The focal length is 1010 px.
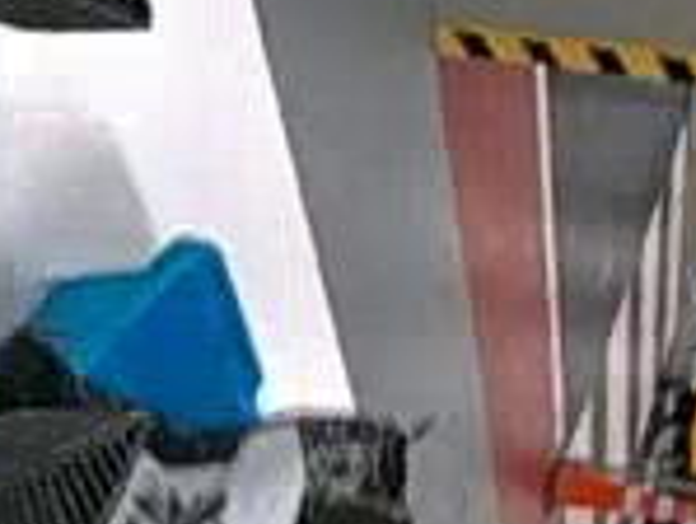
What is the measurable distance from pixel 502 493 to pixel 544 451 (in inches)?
24.30

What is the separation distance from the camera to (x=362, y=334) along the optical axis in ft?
9.062

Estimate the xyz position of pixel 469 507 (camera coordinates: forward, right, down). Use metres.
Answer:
(3.893, 0.478, 0.941)

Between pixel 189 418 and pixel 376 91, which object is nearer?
pixel 189 418

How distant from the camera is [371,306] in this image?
2766 millimetres

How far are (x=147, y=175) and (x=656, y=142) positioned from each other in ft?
19.116

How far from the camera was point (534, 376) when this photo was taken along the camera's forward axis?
4396 millimetres

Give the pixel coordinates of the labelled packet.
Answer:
(203, 521)

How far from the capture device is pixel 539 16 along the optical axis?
8.398ft

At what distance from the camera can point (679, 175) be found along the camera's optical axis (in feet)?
22.987

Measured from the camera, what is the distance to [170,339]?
536mm

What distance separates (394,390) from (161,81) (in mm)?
2545

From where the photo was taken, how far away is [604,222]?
16.897 feet

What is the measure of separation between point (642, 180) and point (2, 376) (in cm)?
568.3

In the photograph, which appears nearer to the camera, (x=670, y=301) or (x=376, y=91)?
(x=376, y=91)

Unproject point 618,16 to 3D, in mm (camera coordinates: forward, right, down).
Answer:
(2456, 684, -618)

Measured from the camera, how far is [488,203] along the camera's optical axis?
3476 millimetres
